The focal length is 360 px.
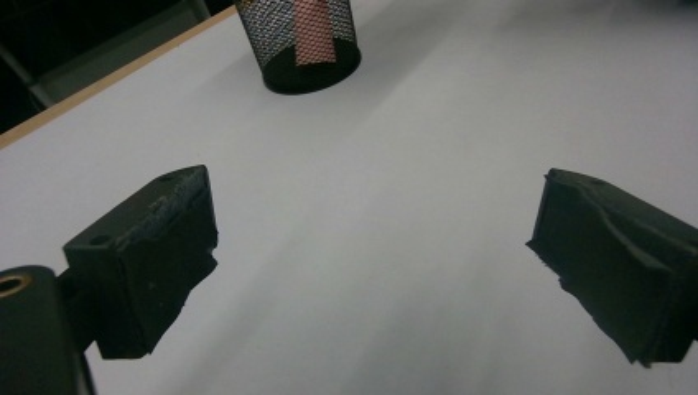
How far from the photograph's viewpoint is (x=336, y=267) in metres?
0.16

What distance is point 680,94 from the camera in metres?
0.20

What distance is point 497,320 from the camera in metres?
0.13

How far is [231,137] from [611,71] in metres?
0.25

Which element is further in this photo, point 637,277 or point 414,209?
point 414,209

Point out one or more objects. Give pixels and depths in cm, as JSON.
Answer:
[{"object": "cup", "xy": [300, 41], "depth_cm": 25.9}]

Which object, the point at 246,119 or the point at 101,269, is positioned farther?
the point at 246,119

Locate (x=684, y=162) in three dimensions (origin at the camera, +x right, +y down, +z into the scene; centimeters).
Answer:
(15.4, -1.6, 16.3)

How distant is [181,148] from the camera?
0.837 feet

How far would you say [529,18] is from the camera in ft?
0.95

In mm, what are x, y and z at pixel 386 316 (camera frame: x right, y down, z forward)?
(14, 47, 140)

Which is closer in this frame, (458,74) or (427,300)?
(427,300)

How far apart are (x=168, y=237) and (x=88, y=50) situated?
5.748 ft

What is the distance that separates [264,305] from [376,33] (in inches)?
10.45

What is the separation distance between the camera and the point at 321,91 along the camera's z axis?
0.892 feet

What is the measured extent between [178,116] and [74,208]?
0.10 meters

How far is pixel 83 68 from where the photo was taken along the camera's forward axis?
4.577 ft

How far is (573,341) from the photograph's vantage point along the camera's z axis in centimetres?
12.0
